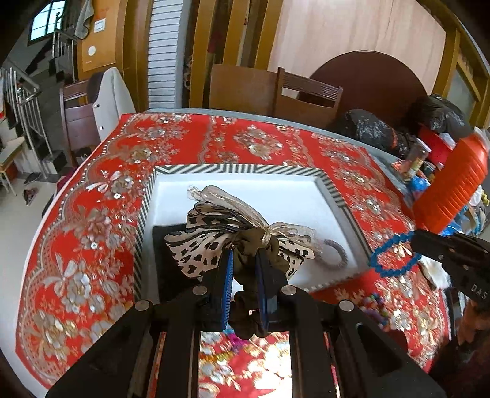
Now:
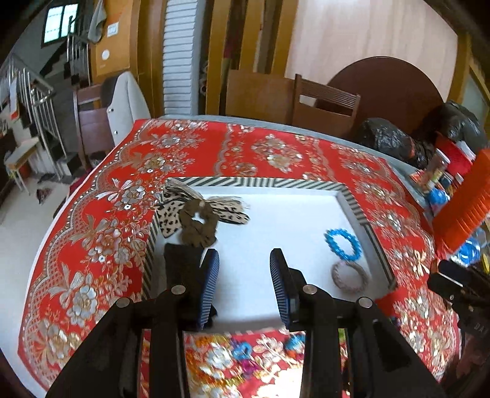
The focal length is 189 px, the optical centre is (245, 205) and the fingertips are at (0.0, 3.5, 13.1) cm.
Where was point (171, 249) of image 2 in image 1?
[158, 231]
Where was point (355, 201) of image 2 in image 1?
[333, 186]
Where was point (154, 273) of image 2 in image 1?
[144, 254]
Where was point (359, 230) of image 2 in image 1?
[338, 212]
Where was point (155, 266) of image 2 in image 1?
[144, 247]
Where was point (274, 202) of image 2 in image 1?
[255, 187]
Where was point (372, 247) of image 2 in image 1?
[351, 228]
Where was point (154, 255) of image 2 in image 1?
[144, 238]
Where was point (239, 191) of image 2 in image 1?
[222, 177]
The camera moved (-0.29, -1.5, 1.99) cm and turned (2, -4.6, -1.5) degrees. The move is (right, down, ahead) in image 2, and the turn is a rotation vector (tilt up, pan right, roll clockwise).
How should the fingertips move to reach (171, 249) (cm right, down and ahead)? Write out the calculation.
Match in image 1: (158, 231)
Lens distortion: too large to triangulate
Depth ≈ 20.2 cm
Right of the camera ≈ -8.5 cm
Down from the camera ≈ 5.1 cm
Offset = (right, down, depth) − fingertips = (-8.5, 5.1, 20.2) − (0.0, 3.5, 13.1) = (-8.5, 1.6, 7.1) cm
Would closing now pinch that exact spot? no
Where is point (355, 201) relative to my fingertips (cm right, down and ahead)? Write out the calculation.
Match in image 1: (333, 186)
Lens distortion: too large to triangulate
Depth ≈ 30.4 cm
Right of the camera ≈ 20.2 cm
Down from the camera ≈ -0.7 cm
Offset = (right, down, depth) − fingertips = (20.2, -0.7, 30.4) − (0.0, 3.5, 13.1) = (20.2, -4.2, 17.3) cm
Would closing now pinch that exact spot? no
